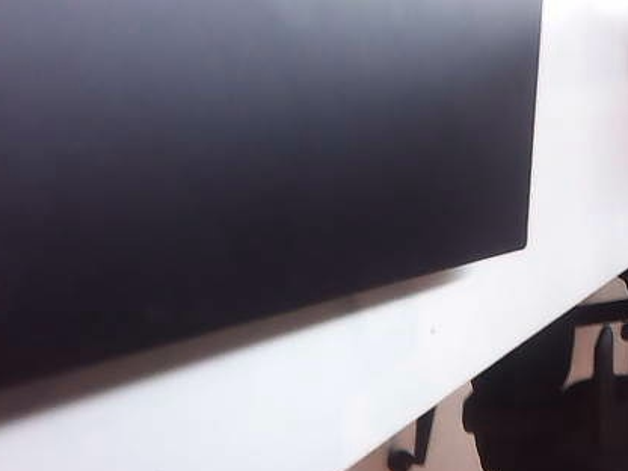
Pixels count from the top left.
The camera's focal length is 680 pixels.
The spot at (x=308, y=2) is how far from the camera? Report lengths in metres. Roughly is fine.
Approx. 0.14 m.
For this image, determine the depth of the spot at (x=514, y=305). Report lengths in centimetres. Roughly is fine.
Approx. 33 cm.
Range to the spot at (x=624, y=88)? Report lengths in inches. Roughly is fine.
Approx. 20 in.
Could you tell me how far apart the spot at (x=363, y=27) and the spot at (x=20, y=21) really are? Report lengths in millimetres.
Approx. 80 mm.
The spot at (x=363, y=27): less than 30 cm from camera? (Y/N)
Y.
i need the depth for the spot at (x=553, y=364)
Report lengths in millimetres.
Approx. 1511 mm.
